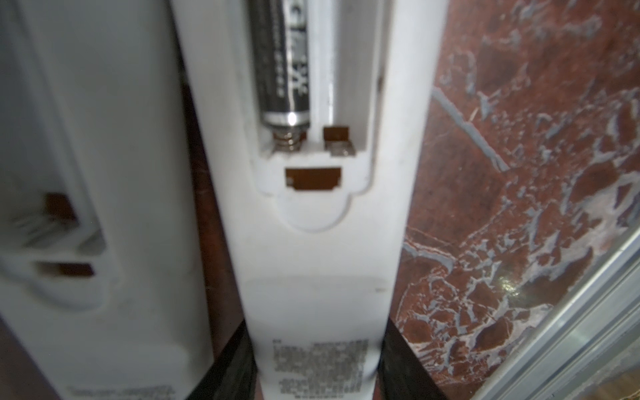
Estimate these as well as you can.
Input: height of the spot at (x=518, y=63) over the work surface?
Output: 0.0cm
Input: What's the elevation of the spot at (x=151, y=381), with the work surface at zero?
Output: 1.9cm
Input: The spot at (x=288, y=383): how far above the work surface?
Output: 1.9cm
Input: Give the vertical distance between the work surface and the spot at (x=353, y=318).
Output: 2.1cm
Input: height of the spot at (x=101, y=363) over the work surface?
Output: 1.9cm
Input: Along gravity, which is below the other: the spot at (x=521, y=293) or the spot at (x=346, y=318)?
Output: the spot at (x=521, y=293)
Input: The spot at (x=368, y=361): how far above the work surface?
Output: 2.1cm
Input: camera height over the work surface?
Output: 6.6cm
